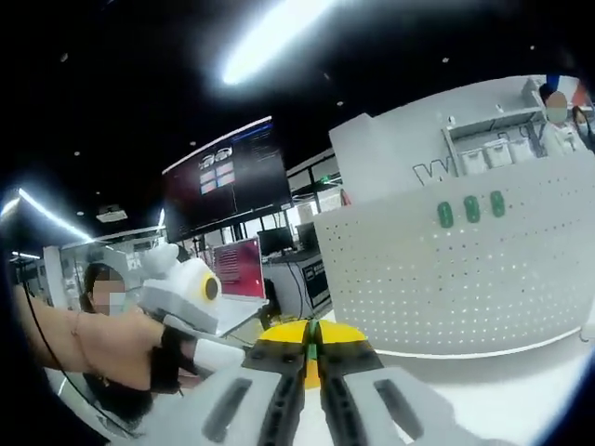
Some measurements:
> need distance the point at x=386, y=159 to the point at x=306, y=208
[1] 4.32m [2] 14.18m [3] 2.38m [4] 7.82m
[3]
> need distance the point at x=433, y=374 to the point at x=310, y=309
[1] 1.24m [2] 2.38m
[2]
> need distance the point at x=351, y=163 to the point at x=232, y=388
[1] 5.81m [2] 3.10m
[2]
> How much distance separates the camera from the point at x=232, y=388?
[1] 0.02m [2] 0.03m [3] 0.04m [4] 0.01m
[3]
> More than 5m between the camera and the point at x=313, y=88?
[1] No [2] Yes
[1]
